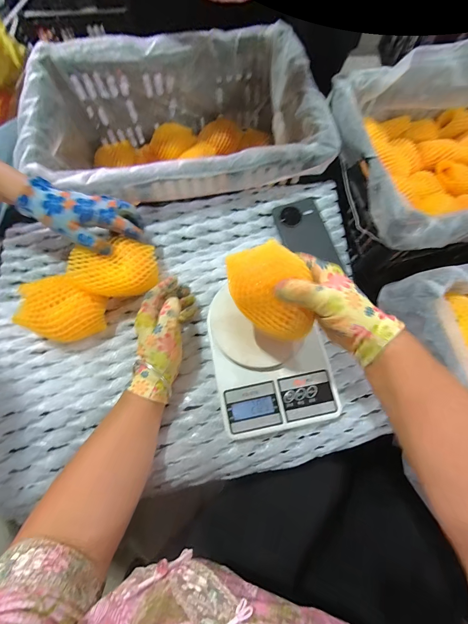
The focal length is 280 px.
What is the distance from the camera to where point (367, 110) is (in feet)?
1.859

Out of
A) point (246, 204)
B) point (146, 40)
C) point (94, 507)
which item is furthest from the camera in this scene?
point (146, 40)

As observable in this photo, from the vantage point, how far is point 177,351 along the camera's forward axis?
0.350m

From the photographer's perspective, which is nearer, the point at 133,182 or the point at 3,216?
the point at 133,182

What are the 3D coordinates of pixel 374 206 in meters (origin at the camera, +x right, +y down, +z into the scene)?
(0.227, -0.171, 0.450)

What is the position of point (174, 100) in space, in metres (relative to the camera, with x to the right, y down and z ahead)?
(-0.135, -0.482, 0.631)

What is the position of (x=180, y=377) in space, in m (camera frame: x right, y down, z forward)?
(-0.076, 0.093, 0.392)

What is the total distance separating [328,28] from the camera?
0.580 meters

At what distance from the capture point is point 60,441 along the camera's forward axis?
1.185 feet

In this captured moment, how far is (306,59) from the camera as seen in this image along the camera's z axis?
0.533m

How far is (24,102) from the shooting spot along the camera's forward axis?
49.8 centimetres

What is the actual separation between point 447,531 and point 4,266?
632 millimetres

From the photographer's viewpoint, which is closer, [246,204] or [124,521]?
[124,521]

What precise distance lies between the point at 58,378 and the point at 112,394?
0.079 m

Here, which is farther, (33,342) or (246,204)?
(246,204)

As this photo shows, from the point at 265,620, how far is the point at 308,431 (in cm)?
18.2

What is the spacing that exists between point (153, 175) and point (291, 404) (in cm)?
38.9

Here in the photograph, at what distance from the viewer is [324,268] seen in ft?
0.968

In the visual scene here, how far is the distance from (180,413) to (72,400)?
5.76 inches

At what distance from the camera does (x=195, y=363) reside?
1.308ft

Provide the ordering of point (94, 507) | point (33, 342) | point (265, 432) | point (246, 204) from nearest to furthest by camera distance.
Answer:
point (94, 507) < point (265, 432) < point (33, 342) < point (246, 204)

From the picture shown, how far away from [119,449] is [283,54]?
74.6cm

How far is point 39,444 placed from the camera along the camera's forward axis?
1.178ft
